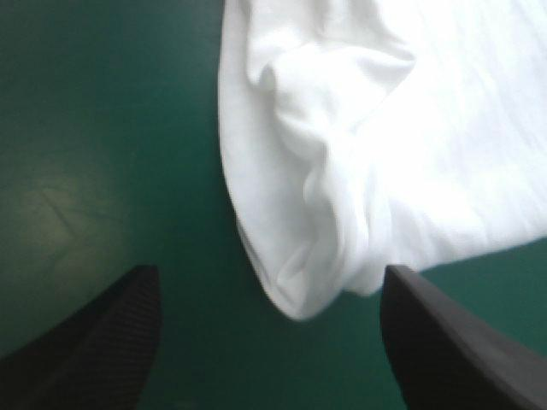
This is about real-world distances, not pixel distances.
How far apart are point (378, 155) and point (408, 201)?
0.065ft

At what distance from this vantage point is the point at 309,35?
0.129 meters

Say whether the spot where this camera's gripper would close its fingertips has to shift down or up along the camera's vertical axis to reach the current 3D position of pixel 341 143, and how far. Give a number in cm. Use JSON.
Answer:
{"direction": "up", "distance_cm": 4.3}

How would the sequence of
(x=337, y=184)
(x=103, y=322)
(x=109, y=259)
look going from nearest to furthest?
(x=103, y=322) < (x=337, y=184) < (x=109, y=259)

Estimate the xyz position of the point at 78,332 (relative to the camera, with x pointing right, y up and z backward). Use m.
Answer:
(-0.036, -0.028, -0.081)

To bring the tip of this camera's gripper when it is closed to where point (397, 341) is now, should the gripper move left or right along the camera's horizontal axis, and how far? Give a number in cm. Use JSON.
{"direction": "right", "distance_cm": 3.0}

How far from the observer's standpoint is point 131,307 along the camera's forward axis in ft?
0.318

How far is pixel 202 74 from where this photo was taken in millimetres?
147

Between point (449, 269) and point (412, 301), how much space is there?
73 millimetres

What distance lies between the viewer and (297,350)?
161 millimetres

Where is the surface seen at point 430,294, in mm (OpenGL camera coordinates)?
(37, -25, -98)

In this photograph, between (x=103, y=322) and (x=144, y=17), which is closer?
(x=103, y=322)

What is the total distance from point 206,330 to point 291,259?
0.141 ft

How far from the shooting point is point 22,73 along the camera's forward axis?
0.473 feet

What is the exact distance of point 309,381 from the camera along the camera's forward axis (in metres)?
0.163

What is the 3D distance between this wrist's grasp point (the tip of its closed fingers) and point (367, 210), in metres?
0.038

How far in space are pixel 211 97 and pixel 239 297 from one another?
74mm

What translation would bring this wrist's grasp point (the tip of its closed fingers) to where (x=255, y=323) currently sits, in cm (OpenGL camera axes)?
(-0.7, -2.1, -3.8)

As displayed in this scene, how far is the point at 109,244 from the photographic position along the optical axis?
6.00 inches

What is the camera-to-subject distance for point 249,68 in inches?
5.34

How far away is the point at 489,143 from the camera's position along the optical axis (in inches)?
5.98

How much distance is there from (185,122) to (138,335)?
7.4 centimetres

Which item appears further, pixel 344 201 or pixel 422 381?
pixel 344 201

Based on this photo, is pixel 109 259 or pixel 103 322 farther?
pixel 109 259

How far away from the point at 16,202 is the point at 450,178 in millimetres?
152

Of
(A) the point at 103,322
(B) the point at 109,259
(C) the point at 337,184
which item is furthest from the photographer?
(B) the point at 109,259

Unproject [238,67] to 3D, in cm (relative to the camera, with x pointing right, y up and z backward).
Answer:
(-1.1, 4.0, -14.4)
